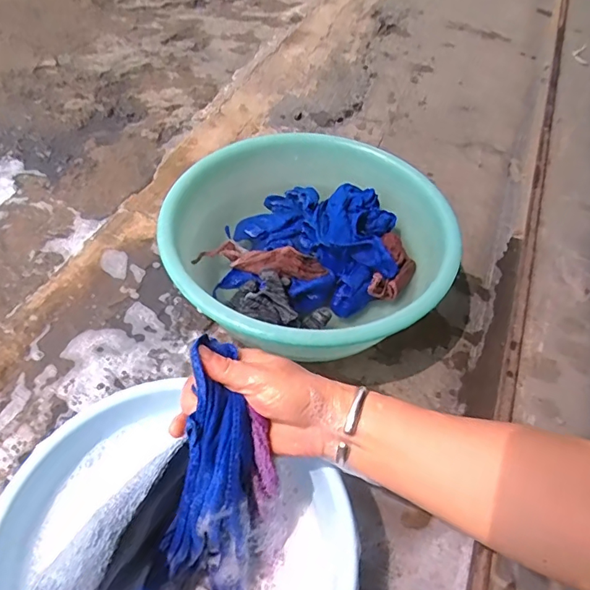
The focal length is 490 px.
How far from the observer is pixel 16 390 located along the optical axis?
1.849 ft

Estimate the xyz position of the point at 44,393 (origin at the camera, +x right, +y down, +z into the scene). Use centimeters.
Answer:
(-28.7, 11.3, 56.6)

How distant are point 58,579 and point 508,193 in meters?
0.81

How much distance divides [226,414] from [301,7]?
1220 millimetres

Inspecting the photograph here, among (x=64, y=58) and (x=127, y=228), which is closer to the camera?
(x=127, y=228)

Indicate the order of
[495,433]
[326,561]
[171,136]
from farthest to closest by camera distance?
[171,136] → [326,561] → [495,433]

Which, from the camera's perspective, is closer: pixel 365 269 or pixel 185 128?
pixel 365 269

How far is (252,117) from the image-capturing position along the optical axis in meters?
0.94

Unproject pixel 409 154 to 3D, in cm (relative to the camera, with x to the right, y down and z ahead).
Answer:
(21.1, -25.8, 90.8)

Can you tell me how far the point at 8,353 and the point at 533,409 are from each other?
0.64 m

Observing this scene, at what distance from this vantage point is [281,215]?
69.9cm

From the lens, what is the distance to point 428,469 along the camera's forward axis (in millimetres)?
337

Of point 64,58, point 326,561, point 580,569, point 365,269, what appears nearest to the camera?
point 580,569

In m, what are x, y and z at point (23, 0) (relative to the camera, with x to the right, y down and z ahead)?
(-0.714, -0.775, 1.294)

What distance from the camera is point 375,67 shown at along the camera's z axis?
1.08 m

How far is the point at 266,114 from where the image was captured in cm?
94.5

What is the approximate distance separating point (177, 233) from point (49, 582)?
38.9cm

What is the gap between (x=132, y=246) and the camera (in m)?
0.72

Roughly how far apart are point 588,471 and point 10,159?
3.061 ft

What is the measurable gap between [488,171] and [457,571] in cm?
63.9

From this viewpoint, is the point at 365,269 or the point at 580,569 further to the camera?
the point at 365,269

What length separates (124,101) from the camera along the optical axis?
38.68 inches

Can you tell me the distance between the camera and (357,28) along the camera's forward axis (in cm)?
122.0
